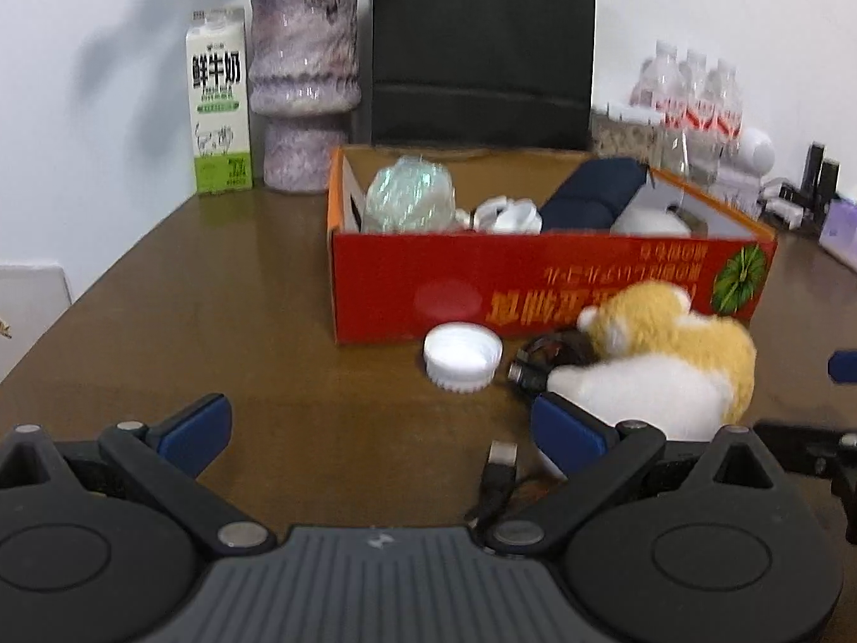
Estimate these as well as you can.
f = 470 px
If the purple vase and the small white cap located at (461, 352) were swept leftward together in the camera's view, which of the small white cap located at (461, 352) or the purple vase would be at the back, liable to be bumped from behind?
The small white cap
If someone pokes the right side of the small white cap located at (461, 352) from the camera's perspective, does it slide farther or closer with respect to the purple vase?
Closer
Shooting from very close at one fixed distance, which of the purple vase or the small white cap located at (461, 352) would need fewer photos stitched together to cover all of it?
The small white cap
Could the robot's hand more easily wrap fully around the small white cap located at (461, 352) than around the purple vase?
Yes
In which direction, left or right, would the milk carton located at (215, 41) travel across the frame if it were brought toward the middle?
Right
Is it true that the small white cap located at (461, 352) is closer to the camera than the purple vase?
Yes
